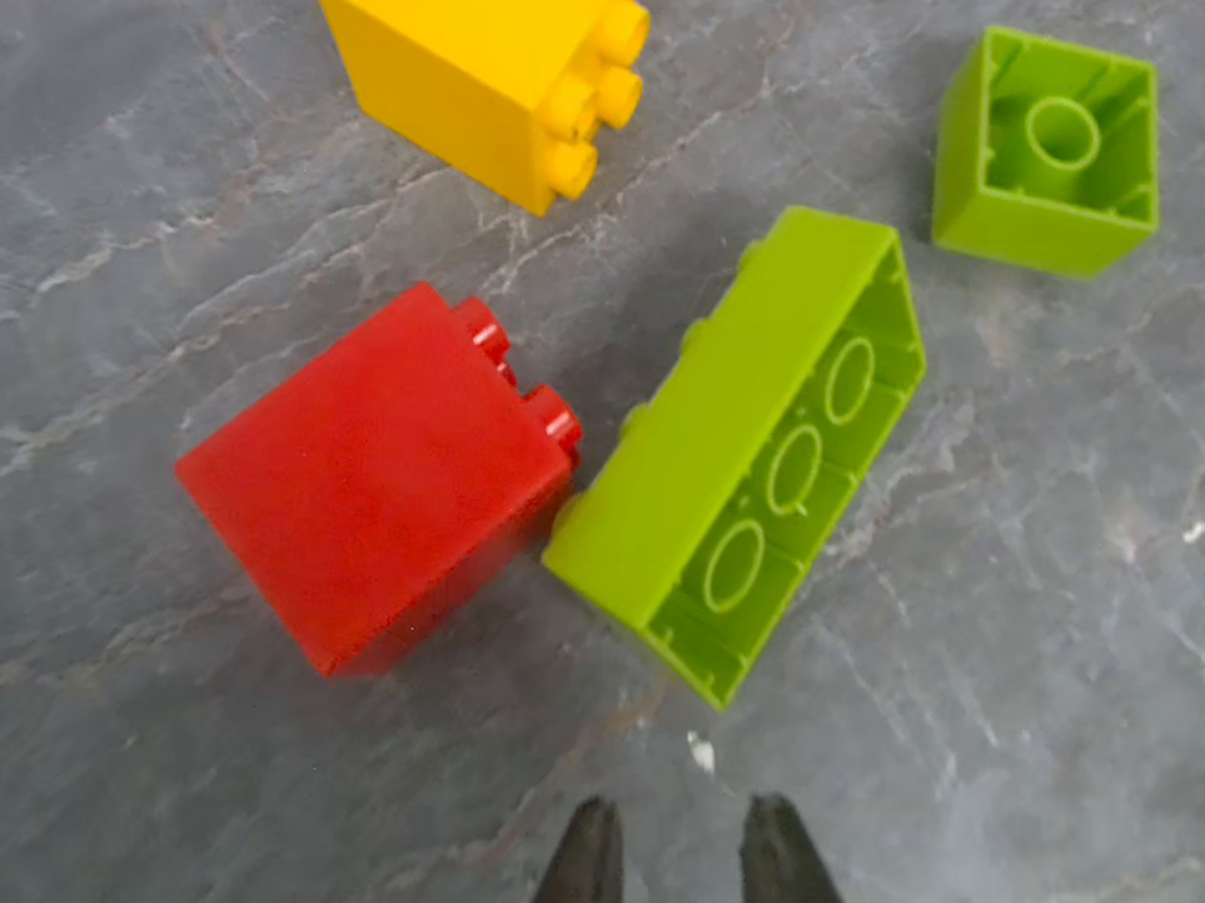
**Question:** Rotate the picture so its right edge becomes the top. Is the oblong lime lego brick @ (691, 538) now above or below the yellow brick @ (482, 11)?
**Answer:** above

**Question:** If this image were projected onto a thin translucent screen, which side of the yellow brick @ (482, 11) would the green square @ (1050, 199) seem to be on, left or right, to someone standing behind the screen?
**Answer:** left

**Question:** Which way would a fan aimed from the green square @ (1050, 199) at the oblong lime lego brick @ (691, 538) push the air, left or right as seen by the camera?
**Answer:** left

